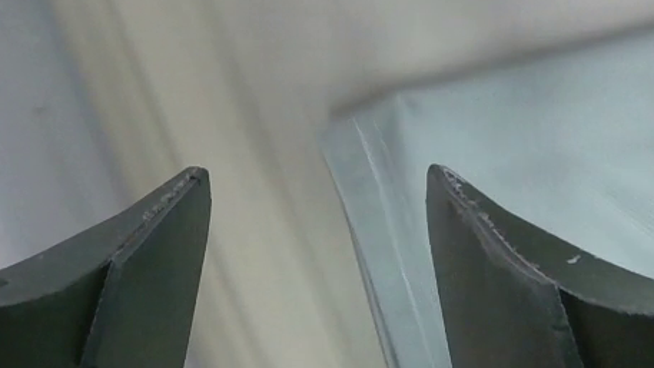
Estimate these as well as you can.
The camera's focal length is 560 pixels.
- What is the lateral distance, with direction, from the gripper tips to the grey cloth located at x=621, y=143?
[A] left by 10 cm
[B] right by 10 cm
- B
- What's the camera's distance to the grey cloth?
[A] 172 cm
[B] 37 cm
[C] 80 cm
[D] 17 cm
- D
